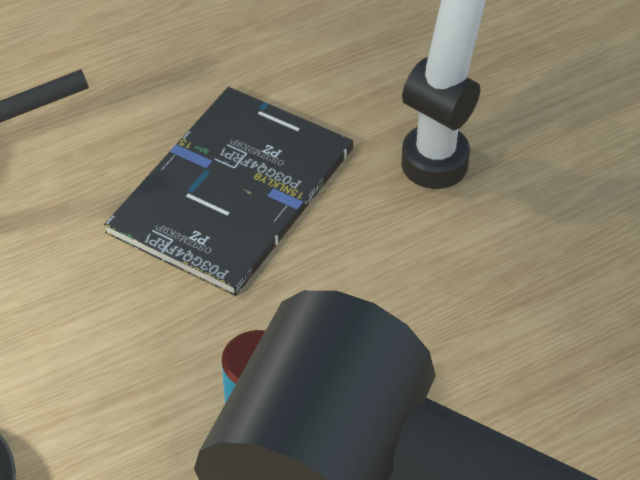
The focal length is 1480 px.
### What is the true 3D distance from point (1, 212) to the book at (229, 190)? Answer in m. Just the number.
0.25

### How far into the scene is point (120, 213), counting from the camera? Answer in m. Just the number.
1.61

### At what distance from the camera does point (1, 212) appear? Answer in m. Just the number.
1.63

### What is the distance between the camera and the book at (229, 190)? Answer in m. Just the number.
1.63

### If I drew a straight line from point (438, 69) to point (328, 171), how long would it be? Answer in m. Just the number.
0.19

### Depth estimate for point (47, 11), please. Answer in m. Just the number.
1.84

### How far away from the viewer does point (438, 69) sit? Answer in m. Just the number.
1.54

